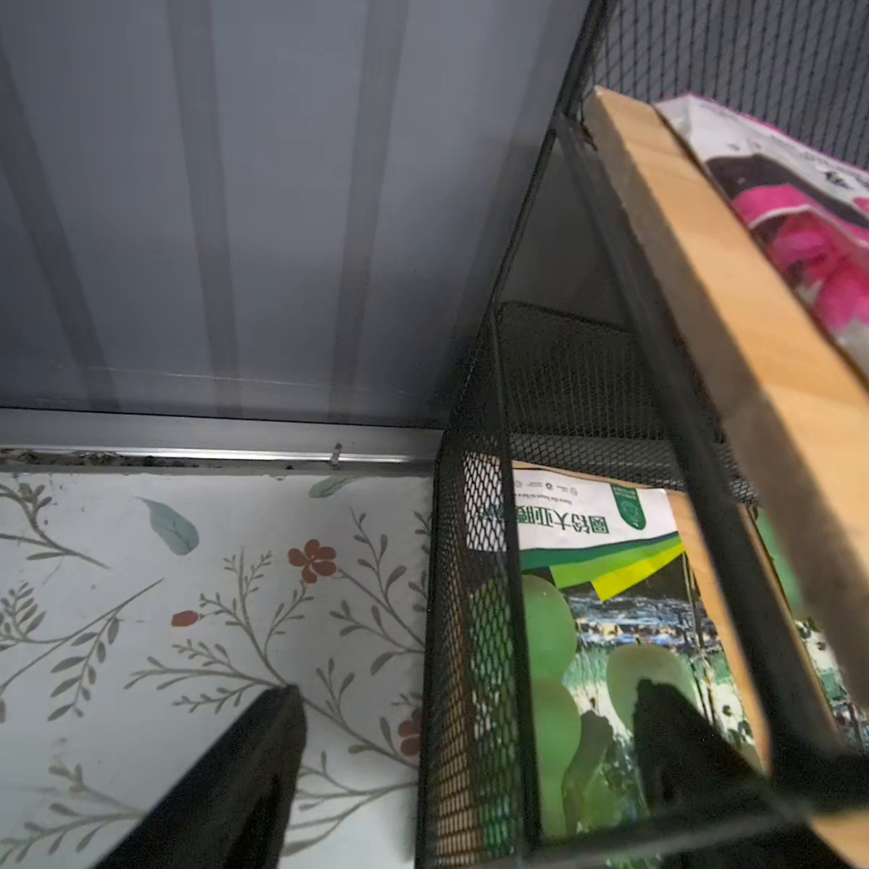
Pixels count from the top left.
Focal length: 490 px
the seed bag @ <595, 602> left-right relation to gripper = right
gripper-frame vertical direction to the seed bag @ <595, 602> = down
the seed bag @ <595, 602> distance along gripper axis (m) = 0.102
